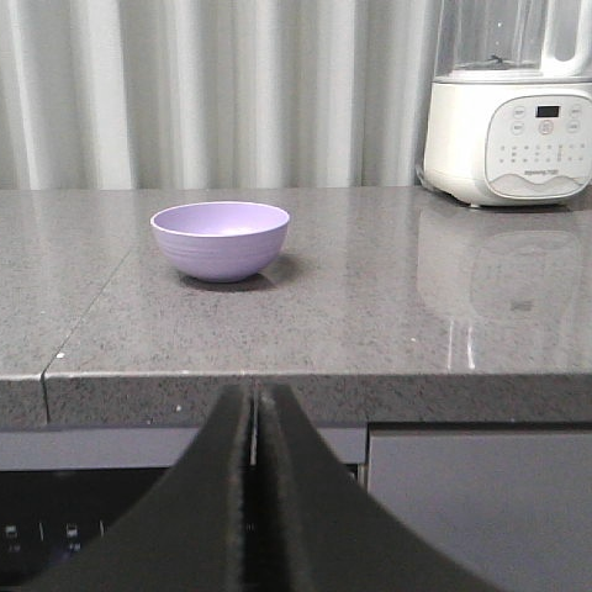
left or right from the fingertips to the bowl: left
forward distance from fingertips along the gripper's axis to the bowl: 16in
